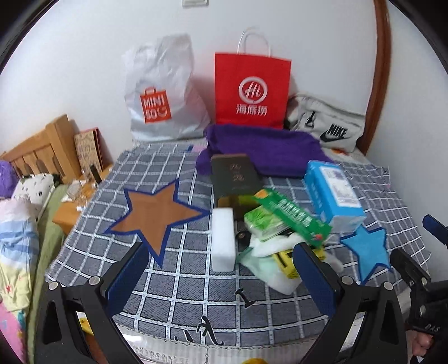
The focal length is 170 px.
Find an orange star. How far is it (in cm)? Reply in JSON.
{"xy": [153, 214], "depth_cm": 30.1}
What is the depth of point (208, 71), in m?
0.493
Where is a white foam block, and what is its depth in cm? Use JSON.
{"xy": [223, 233], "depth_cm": 21.9}
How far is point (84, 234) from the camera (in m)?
0.247
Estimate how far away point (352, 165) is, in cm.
46.5
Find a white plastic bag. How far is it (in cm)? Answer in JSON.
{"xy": [165, 106], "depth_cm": 40.1}
